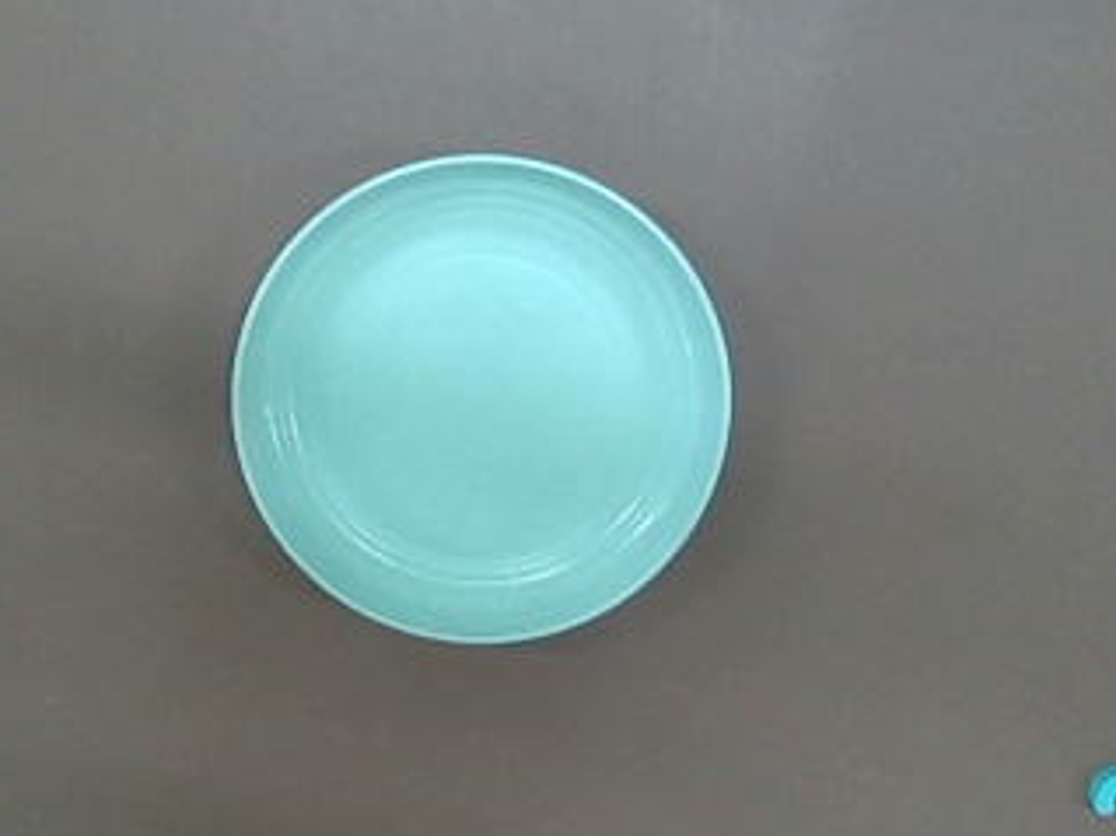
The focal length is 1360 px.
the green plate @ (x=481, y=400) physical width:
198 millimeters
